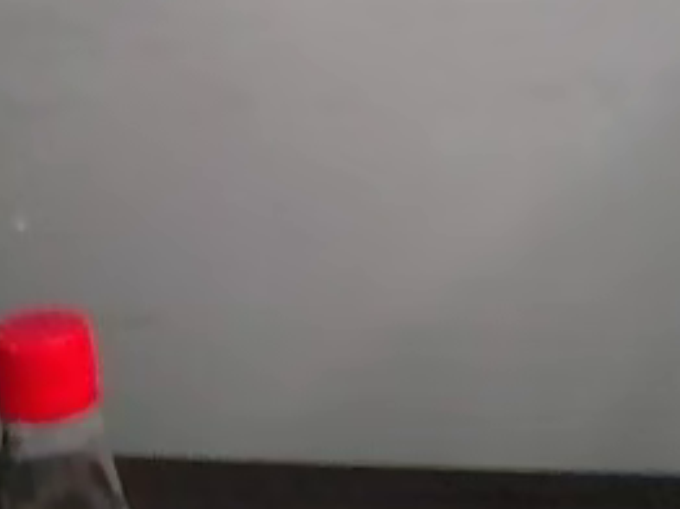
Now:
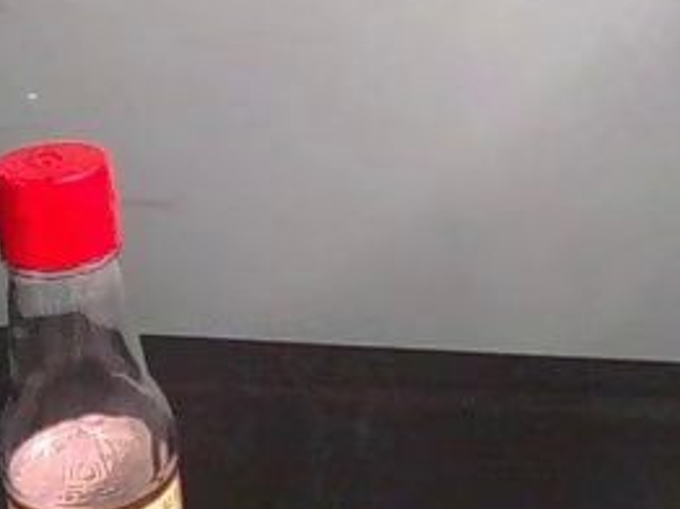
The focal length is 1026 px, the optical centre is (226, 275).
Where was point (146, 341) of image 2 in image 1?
[125, 469]
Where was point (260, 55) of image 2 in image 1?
[236, 181]
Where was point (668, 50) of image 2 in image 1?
[616, 169]
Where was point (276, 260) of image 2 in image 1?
[257, 373]
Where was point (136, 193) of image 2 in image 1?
[122, 311]
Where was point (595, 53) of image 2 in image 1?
[549, 173]
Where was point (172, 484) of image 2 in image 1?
out of view
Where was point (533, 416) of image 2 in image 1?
out of view
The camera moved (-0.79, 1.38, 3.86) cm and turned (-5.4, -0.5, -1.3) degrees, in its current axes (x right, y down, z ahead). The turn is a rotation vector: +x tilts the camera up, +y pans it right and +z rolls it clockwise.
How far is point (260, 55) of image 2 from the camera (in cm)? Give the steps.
Match in image 1: (236, 181)
Lens distortion: small
Corrected for the turn = (236, 181) rotated by (5.4, 0.5, 1.3) degrees = (248, 83)
Shift in y = 83 − 55 = 28 px
Pixels from centre = 83 − 275 = -192 px
Depth = (focal length × move down − pixels from centre × move ahead) / shift = (1026 × 1.38 − (-192) × 3.86) / 28 = (1415.88 − (-741.12)) / 28 = 2157 / 28 = 77.0 cm
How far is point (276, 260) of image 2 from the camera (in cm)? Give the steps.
Match in image 1: (257, 373)
Lens distortion: small
Corrected for the turn = (257, 373) rotated by (5.4, 0.5, 1.3) degrees = (265, 277)
Shift in y = 277 − 260 = 17 px
Pixels from centre = 277 − 275 = 2 px
Depth = (focal length × move down − pixels from centre × move ahead) / shift = (1026 × 1.38 − 2 × 3.86) / 17 = (1415.88 − 7.72) / 17 = 1408.16 / 17 = 82.8 cm
